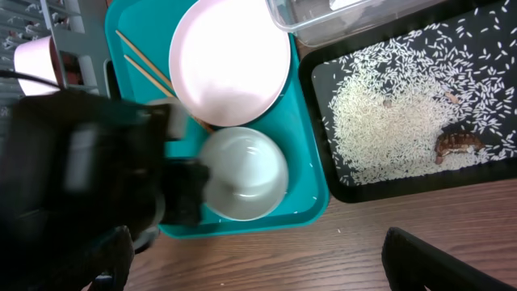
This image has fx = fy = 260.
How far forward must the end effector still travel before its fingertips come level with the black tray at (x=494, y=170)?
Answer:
Estimated 17.2cm.
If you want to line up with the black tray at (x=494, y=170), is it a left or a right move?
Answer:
I'm going with right.
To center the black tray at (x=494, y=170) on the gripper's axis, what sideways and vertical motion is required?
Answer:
The gripper should go 25.5cm right and 7.0cm down.
